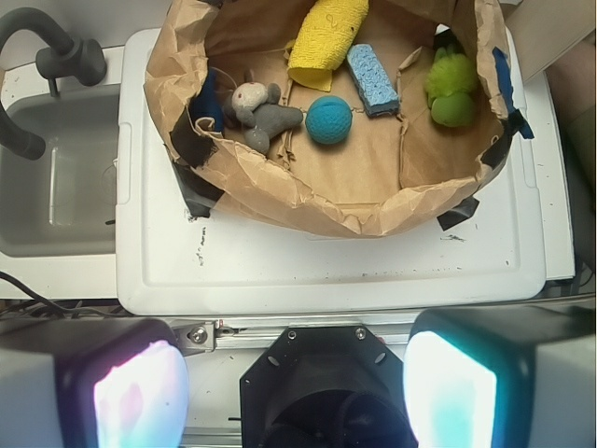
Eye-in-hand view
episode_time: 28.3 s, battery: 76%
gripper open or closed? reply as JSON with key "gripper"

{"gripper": "open"}

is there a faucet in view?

Yes, there's a dark faucet at the left.

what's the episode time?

The episode time is 28.3 s.

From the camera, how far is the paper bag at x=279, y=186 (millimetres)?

approx. 167 mm

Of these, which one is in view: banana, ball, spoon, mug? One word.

Ball

